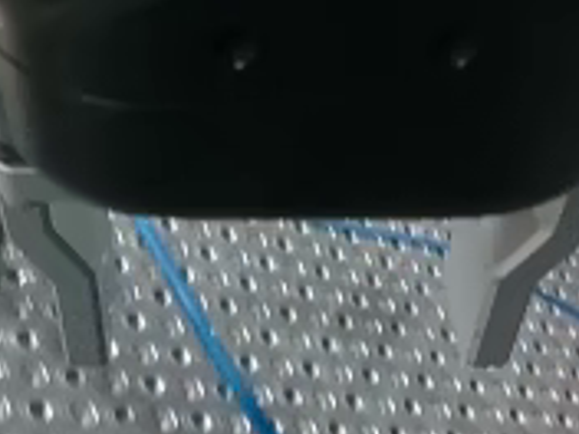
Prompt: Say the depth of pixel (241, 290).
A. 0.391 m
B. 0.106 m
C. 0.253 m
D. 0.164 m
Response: A.

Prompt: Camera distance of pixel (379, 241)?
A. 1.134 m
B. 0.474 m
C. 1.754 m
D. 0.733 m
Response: B.

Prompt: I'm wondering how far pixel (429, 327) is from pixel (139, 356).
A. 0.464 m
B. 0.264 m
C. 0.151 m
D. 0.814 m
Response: C.

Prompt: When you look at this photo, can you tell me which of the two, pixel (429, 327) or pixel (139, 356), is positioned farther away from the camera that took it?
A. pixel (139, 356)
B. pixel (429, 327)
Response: B.

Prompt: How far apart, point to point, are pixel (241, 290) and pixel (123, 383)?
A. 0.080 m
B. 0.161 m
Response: A.

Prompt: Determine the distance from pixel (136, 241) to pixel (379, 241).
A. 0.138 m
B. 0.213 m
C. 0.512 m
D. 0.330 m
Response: A.

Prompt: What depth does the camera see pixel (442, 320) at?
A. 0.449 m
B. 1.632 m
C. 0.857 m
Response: A.

